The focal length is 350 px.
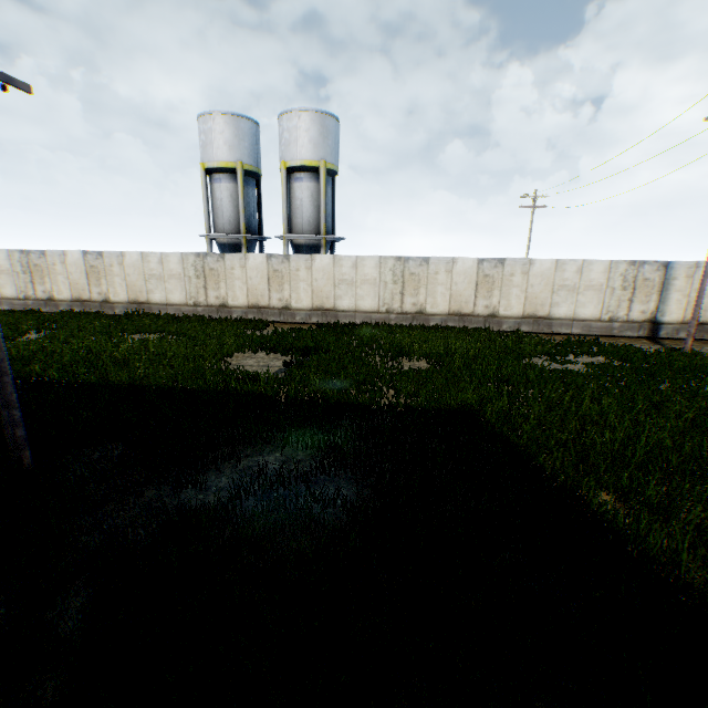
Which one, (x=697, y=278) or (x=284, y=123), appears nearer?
(x=697, y=278)

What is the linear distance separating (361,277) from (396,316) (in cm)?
282

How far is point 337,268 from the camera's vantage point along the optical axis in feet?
61.4

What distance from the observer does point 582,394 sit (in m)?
8.91

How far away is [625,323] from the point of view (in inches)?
688

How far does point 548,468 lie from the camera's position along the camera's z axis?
19.1 ft

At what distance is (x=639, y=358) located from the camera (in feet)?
41.9

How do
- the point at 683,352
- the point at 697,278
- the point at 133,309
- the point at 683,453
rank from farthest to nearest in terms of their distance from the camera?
the point at 133,309 > the point at 697,278 > the point at 683,352 > the point at 683,453

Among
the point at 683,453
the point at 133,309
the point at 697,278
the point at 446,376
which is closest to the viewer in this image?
the point at 683,453

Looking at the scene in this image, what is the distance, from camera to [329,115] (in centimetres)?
2278

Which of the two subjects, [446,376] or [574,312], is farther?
[574,312]

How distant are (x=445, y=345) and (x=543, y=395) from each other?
16.3 feet

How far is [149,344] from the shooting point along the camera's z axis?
13141mm

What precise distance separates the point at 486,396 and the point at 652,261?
1423cm

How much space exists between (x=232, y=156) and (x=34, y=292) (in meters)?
14.9

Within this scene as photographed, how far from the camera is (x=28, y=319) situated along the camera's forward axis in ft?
59.2

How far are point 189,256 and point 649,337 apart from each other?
24702mm

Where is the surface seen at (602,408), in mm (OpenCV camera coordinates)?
(5700, 1257, 8125)

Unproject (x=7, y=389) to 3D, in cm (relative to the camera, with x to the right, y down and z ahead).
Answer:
(-499, 52, 509)

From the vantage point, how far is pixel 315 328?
17859 mm

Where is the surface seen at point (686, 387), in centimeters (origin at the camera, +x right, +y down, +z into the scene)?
(949, 96, 1011)

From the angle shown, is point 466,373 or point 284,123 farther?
point 284,123

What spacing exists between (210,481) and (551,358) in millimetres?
12752
